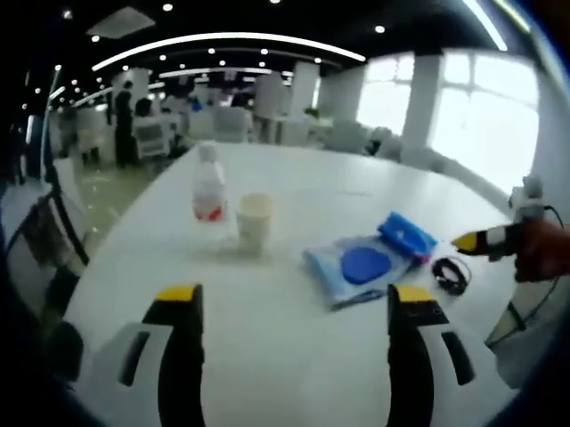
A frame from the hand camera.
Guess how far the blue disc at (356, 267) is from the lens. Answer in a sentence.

The blue disc at (356, 267) lies at roughly 29.5 cm from the camera.

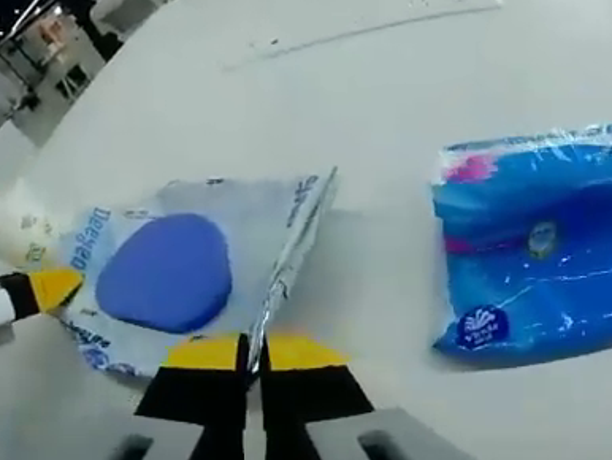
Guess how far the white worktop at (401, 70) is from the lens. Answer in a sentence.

The white worktop at (401, 70) lies at roughly 21.2 cm from the camera.

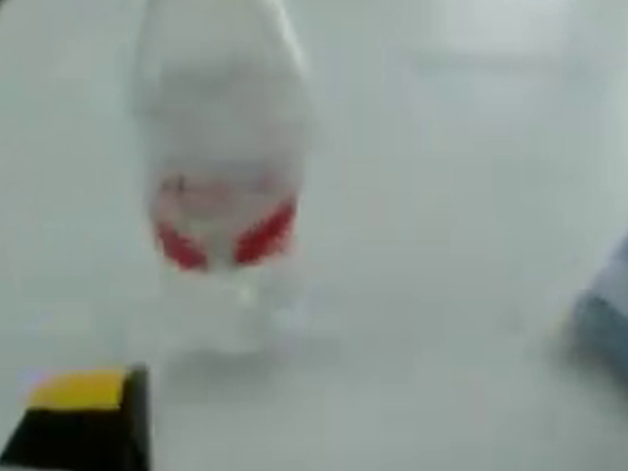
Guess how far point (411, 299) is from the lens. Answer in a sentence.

Point (411, 299) lies at roughly 23.2 cm from the camera.

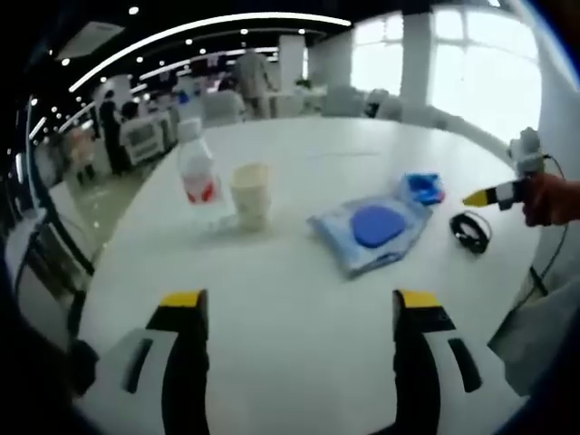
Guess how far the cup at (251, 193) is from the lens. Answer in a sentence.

The cup at (251, 193) lies at roughly 25.5 cm from the camera.

